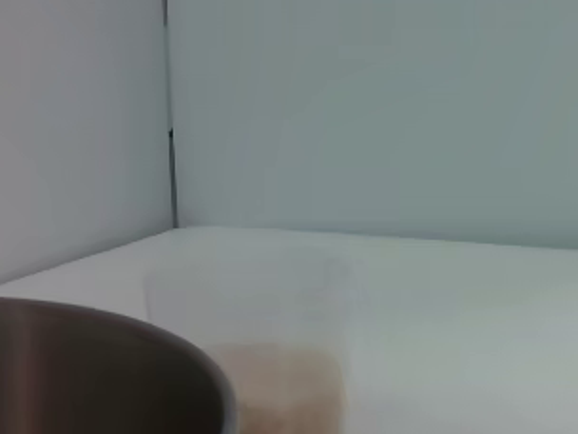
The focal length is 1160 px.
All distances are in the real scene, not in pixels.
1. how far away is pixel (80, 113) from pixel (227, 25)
My estimate is 5.2 inches.
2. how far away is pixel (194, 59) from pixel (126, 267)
My estimate is 7.3 inches.
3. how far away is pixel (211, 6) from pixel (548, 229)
My estimate is 11.5 inches.
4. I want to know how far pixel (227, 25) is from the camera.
I'd estimate 33.3 inches.
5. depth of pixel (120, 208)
Roughly 32.9 inches from the viewpoint.
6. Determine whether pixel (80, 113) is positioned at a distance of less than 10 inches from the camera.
Nope.
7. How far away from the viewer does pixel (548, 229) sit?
I'd say 30.2 inches.
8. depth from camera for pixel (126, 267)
Roughly 30.0 inches.
